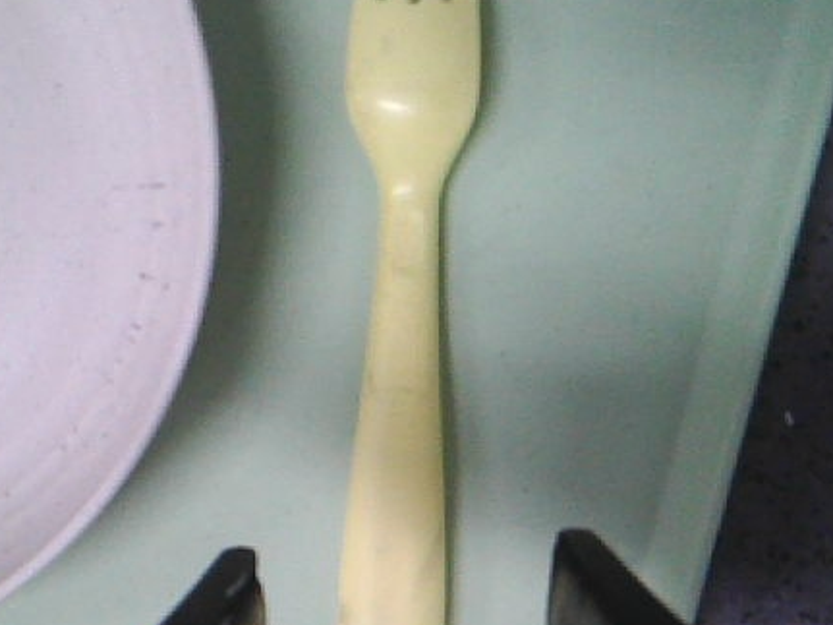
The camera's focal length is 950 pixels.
**Is the gripper going to be short of the fork at 404,326 even after moving 13 cm in the direction it points?**
no

**what in-plane offset gets the end effector aligned with the fork at 404,326 in the wrist cam view
Reply in plain English.**
The planar move that aligns the end effector with the fork at 404,326 is 0.3 cm left and 0.9 cm up.

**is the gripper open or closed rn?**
Open, fingers apart

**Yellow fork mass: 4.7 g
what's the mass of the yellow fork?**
The yellow fork's mass is 4.7 g.

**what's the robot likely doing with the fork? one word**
Grasping

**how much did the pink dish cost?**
Can't tell its price from the photo.

